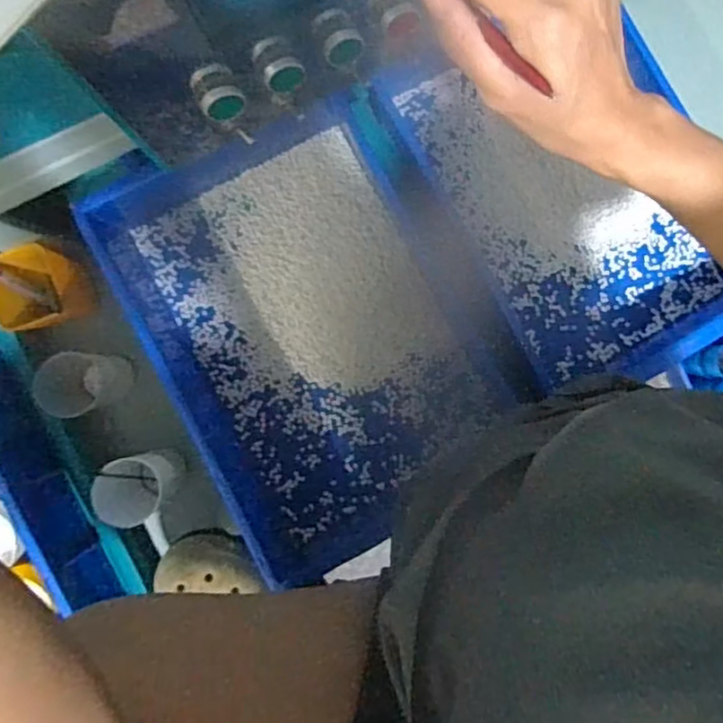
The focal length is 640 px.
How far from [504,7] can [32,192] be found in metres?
0.46

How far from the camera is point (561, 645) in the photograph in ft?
0.91

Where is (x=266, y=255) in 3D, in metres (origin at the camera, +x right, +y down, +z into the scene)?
(-0.098, -0.118, 0.697)

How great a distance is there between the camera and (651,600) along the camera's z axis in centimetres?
25.6

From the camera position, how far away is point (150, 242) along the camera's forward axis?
0.70 m

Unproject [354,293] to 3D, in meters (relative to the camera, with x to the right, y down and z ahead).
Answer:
(-0.004, -0.075, 0.679)

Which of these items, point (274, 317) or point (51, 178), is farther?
point (274, 317)

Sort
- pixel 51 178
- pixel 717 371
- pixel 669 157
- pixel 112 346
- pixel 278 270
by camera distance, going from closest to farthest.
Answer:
pixel 669 157 < pixel 51 178 < pixel 278 270 < pixel 112 346 < pixel 717 371

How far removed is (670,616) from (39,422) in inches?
23.71

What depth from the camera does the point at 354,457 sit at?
2.318ft

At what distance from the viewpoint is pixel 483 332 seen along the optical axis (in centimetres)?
69.3

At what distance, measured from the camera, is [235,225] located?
0.70 meters

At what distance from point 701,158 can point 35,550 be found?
618 millimetres

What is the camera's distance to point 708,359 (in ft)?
3.59

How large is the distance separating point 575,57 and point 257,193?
47.8cm

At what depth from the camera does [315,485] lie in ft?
2.32

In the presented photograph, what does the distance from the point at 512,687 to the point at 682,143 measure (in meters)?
0.26

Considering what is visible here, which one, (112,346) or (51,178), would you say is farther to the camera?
(112,346)

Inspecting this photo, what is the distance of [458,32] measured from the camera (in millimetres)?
275

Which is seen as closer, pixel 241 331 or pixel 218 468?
pixel 218 468

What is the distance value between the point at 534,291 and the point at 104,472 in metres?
0.47

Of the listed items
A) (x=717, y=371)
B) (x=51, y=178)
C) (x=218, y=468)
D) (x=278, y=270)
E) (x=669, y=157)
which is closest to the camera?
(x=669, y=157)

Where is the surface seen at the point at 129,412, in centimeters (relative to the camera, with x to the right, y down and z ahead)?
(-24.9, 4.7, 77.2)
